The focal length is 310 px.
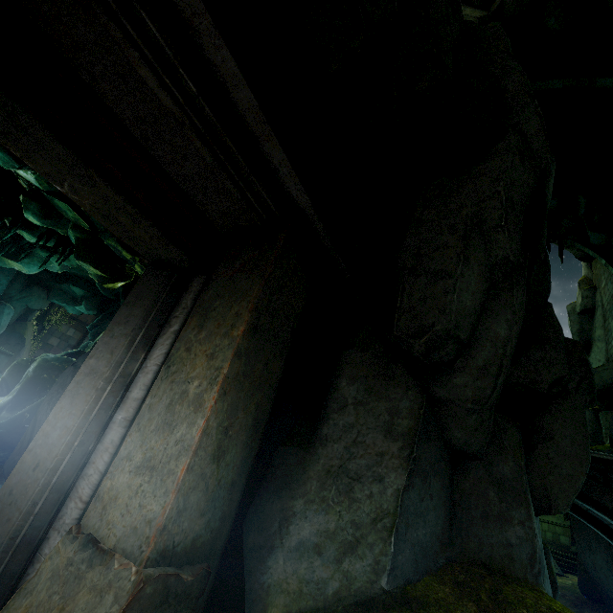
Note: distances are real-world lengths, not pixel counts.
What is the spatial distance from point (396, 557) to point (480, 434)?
1345 mm

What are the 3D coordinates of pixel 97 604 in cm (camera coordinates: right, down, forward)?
(-95, 136, 140)

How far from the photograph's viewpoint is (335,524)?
7.68ft

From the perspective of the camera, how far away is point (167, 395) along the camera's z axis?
2021 mm

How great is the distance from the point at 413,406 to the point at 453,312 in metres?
0.94

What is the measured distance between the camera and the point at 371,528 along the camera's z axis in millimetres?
2264

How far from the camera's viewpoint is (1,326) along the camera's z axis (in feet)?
72.3

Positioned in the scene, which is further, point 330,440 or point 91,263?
point 91,263

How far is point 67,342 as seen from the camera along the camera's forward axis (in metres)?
32.1

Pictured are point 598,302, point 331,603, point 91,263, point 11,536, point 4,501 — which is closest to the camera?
point 331,603

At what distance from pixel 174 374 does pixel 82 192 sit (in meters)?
1.74

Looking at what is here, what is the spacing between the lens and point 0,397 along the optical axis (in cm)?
1253

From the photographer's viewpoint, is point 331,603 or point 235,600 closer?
point 331,603

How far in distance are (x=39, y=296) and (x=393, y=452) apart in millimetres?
32022

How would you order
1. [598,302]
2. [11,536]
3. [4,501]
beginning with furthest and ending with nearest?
[598,302] → [4,501] → [11,536]

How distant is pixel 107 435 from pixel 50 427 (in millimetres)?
616

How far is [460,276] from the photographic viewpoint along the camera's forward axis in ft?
8.83

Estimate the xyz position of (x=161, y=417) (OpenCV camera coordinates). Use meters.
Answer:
(-0.92, 0.70, 1.94)

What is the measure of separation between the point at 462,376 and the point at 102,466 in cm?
305

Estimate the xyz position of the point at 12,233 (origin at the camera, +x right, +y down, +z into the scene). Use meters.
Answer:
(-14.89, -3.72, 15.55)

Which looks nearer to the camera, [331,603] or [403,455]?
[331,603]

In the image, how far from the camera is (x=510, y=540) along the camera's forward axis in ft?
8.57

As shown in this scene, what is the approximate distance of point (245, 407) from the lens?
2.07 m
